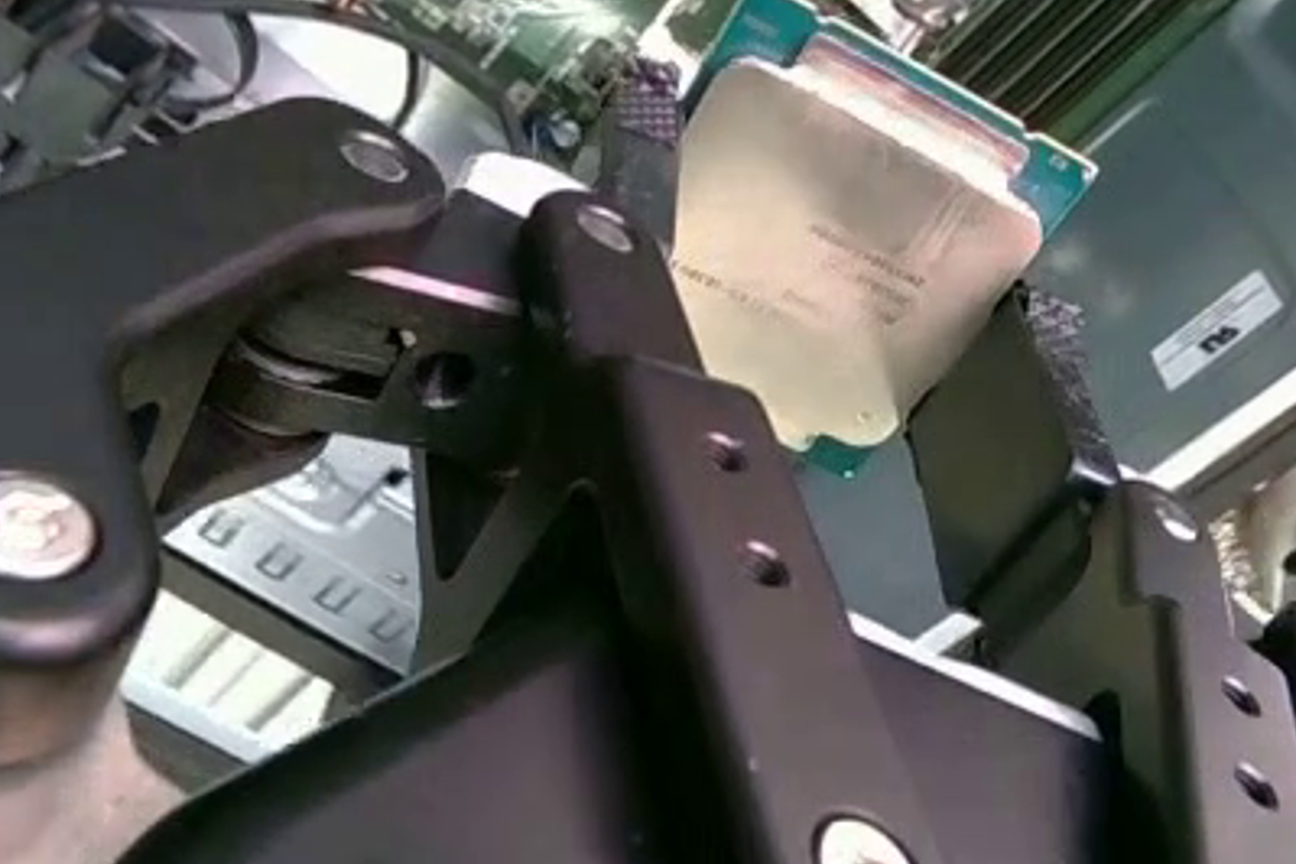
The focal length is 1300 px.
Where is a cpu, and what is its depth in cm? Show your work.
Position in the image: (842, 241)
Edges: (676, 142), (978, 328)
Size in pixels = √((978 − 676)² + (328 − 142)²) = 355 px
Physical size ≈ 4.2 cm
Depth = focal length × physical size / size in pixels = 1300 × 4.2 / 355 = 15.4 cm
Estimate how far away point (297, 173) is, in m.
0.10
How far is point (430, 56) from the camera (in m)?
0.36
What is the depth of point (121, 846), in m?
0.06
